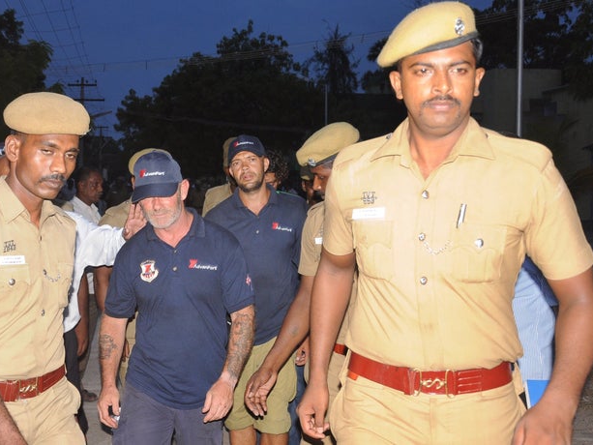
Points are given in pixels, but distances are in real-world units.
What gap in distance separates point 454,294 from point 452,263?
123mm

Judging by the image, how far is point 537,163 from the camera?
3.17m

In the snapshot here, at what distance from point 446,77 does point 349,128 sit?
9.50 feet

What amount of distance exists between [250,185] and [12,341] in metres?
3.42

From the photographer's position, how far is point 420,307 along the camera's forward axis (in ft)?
10.7

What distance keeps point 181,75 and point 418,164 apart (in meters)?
49.6

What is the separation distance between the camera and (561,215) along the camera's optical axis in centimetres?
311

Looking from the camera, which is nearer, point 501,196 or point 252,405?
point 501,196

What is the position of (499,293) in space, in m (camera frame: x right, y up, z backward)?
(0.81, -0.28, -3.27)

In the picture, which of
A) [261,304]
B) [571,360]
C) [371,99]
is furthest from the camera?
[371,99]

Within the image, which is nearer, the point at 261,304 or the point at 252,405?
the point at 252,405

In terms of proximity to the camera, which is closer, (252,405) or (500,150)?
(500,150)

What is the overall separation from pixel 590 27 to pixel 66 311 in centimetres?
1339

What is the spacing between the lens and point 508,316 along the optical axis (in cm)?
333

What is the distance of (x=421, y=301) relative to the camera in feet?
10.7

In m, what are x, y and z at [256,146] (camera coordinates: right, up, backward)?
(-0.35, 0.67, -7.12)

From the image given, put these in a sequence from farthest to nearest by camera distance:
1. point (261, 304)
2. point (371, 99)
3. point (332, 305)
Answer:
point (371, 99)
point (261, 304)
point (332, 305)

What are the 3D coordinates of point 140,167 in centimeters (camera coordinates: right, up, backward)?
(-101, 36, -528)

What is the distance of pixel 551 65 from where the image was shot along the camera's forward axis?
191ft

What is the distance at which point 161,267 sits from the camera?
5.10 metres

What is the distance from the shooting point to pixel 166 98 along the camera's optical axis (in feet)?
170

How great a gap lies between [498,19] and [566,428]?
48.7 meters

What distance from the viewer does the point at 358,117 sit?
164 ft
